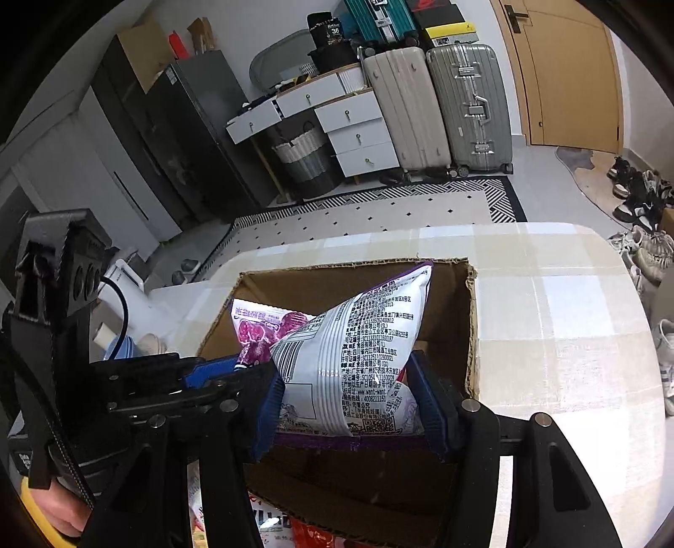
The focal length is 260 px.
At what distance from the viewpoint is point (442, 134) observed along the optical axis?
43.32 inches

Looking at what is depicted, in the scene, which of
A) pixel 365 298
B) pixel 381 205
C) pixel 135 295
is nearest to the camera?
pixel 365 298

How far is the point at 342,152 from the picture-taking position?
1362 mm

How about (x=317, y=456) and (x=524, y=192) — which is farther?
(x=524, y=192)

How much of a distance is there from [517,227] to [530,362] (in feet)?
0.60

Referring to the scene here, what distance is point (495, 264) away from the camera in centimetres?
25.0

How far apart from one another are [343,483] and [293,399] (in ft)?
0.45

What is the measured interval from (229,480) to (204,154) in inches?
81.72

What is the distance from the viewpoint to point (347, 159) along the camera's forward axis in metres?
1.39

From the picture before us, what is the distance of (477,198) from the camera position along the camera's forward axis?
43.84 inches

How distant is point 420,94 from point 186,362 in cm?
137.6

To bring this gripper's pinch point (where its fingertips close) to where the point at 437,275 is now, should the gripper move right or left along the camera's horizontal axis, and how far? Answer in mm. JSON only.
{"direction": "right", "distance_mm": 55}

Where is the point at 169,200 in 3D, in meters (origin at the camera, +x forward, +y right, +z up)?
(2.053, -1.842, 0.937)

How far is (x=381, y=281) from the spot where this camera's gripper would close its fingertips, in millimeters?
69

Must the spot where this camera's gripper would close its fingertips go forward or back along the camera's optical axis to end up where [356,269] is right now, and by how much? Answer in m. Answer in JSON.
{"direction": "forward", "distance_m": 0.048}

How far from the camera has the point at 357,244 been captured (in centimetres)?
36.4

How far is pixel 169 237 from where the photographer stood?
2508 millimetres

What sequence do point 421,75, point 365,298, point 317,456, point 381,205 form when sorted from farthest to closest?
1. point 381,205
2. point 421,75
3. point 317,456
4. point 365,298

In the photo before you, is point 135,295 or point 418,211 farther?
point 418,211

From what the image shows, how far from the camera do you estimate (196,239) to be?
2073mm

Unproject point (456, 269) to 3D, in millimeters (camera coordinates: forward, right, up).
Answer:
(147, 65, 14)

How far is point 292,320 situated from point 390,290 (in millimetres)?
61

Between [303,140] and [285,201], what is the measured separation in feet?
1.76

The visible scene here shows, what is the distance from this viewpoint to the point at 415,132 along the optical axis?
44.91 inches

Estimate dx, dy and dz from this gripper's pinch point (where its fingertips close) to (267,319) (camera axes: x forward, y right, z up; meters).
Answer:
(0.009, -0.046, 0.021)

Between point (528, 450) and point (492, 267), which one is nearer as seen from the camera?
point (528, 450)

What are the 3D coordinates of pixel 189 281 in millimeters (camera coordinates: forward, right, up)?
(1581, -1127, 72)
